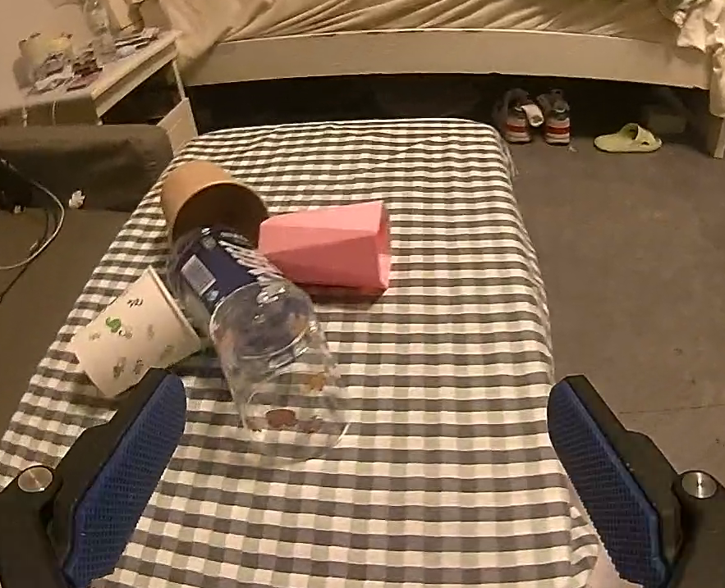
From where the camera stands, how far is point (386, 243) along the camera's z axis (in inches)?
15.75

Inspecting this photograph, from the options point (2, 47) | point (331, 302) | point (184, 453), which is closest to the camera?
point (184, 453)

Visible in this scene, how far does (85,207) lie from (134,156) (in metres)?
0.193

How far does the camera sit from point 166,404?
0.328ft

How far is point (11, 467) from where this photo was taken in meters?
0.291

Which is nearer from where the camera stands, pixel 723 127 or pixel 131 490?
pixel 131 490

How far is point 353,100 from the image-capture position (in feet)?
5.764

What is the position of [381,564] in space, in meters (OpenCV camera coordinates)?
(0.010, 0.148, 0.247)

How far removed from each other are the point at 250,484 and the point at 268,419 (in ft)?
0.143

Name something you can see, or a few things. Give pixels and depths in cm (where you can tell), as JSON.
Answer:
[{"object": "brown paper cup", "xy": [208, 204], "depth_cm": 38.8}, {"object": "checkered table", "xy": [369, 548], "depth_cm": 25.5}, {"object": "plastic bottle", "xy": [217, 266], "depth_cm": 33.5}, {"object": "clear glass cup", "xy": [279, 372]}, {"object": "pink faceted cup", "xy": [331, 250], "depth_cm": 36.5}, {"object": "white paper cup", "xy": [135, 336], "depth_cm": 31.3}]

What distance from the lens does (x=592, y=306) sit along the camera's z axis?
1021mm

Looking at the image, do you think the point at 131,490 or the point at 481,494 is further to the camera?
the point at 481,494

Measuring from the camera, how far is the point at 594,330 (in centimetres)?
97.3

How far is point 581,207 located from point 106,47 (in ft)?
4.409

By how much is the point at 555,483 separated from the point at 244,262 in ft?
0.794

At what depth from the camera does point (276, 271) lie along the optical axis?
34.6 centimetres

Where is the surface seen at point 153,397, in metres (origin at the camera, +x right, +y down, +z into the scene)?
(-0.042, 0.022, 0.096)

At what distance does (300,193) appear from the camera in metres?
0.506
